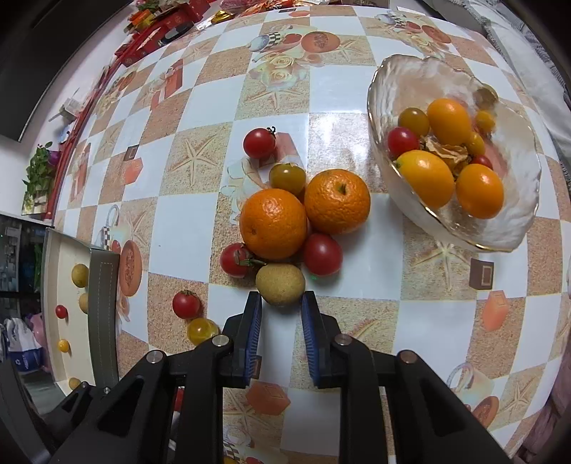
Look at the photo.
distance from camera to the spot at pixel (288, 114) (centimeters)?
I'd estimate 14.9 centimeters.
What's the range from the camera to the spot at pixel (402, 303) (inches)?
Roughly 4.5 inches from the viewpoint.
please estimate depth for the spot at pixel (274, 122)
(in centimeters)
Looks like 15.0 centimeters.
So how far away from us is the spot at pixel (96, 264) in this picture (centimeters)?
Estimated at 14.6 centimeters.
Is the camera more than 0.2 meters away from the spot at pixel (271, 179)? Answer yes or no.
No
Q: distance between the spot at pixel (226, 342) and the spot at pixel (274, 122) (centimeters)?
I'd say 15.1 centimeters.
